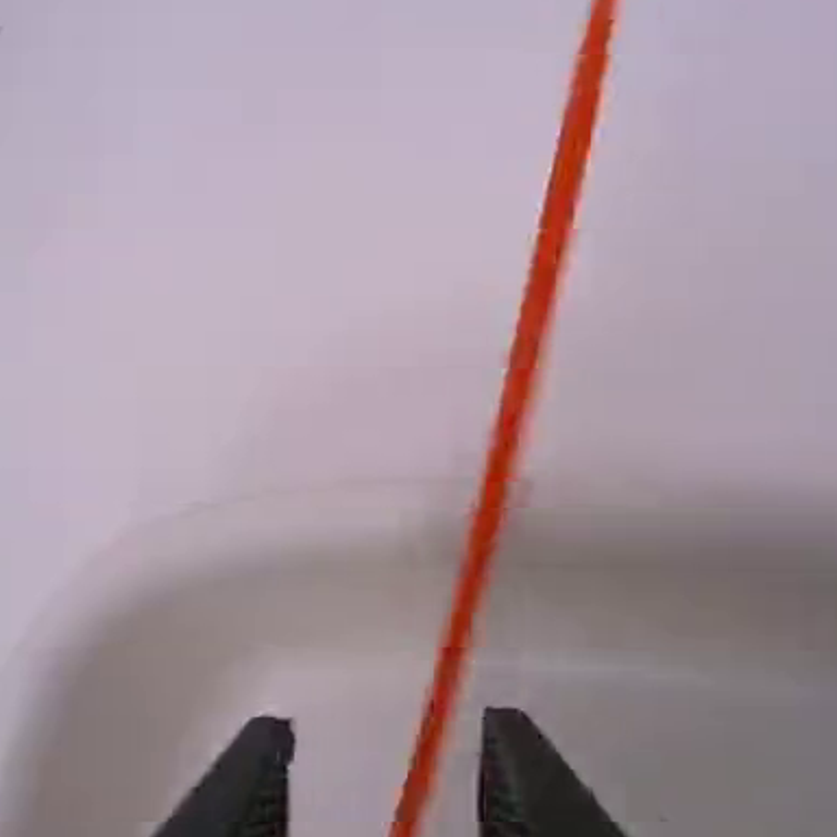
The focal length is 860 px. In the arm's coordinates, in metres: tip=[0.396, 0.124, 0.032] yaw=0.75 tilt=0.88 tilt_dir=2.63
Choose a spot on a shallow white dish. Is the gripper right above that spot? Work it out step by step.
Shallow white dish: at (814, 700)
Going straight down, the gripper lands at: (524, 769)
Gap right in the image ≈ 0.049 m
Gap up in the image ≈ 0.009 m
Image right, in the arm's axes = (cos(yaw), sin(yaw)) = (cos(0.75), sin(0.75)) = (0.732, 0.682)
Image up, in the arm's axes = (-sin(yaw), cos(yaw)) = (-0.682, 0.732)
Move = gap right * image right + gap up * image up = 0.049 * (0.732, 0.682) + 0.009 * (-0.682, 0.732) = (0.030, 0.040) m
New position = tip + move = (0.396, 0.124) + (0.030, 0.040) = (0.426, 0.164) m
Distance to move = sqrt(0.030^2 + 0.040^2) = 0.050 m
Lined up (within 0.02 m)? 0.050 >= 0.02, so no
